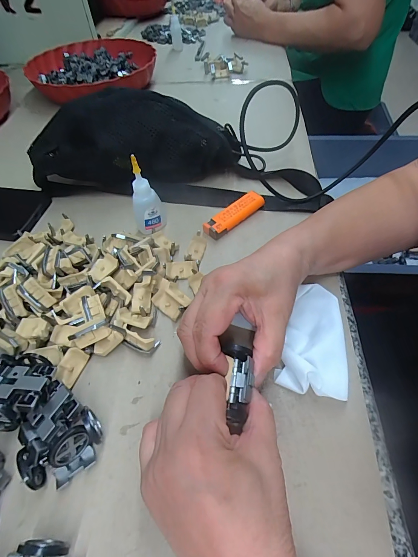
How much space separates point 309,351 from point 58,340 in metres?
0.211

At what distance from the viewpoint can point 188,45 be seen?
0.705 m

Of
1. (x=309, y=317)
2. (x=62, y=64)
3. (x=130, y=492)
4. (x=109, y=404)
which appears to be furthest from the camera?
(x=62, y=64)

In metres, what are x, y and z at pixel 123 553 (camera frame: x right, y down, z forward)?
(-0.052, 0.165, 0.182)

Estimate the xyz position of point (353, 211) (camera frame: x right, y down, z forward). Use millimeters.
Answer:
(136, -63, 273)

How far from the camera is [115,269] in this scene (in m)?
0.287

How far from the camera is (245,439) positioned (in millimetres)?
174

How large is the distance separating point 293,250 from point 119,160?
0.754 feet

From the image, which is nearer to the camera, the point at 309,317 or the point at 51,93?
the point at 309,317

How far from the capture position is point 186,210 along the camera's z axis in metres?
0.363

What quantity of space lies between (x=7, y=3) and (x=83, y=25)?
15.8 centimetres

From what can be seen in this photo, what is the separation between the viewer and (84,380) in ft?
0.799

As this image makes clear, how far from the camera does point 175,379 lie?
24.1 cm

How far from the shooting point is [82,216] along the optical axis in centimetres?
36.4

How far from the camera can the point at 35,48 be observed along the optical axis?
69.4 cm

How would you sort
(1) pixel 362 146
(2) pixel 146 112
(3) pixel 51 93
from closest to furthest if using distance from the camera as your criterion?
(2) pixel 146 112 → (3) pixel 51 93 → (1) pixel 362 146

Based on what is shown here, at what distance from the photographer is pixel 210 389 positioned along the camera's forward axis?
169 mm

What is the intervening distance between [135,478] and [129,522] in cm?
2.2

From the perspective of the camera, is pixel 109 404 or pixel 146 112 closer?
pixel 109 404

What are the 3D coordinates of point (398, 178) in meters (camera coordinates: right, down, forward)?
(0.192, -0.101, 0.293)

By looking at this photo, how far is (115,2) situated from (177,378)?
1.021m

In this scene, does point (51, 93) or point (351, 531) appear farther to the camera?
point (51, 93)

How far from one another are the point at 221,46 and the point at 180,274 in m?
0.718
